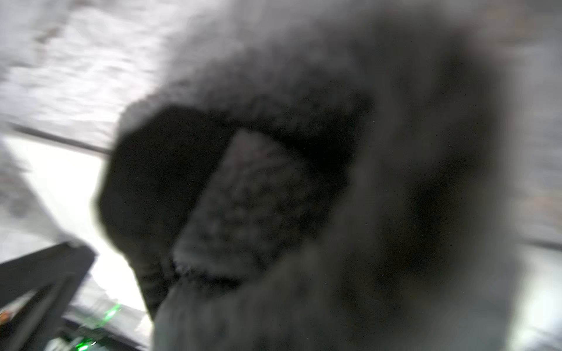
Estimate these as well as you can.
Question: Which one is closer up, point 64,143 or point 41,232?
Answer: Point 64,143

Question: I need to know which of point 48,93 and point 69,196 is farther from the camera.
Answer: Point 69,196

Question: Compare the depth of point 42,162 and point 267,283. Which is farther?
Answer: Point 42,162

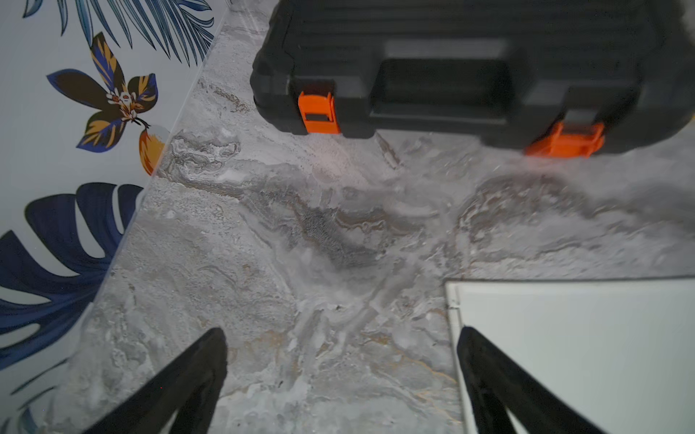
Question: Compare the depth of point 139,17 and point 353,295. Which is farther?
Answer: Point 139,17

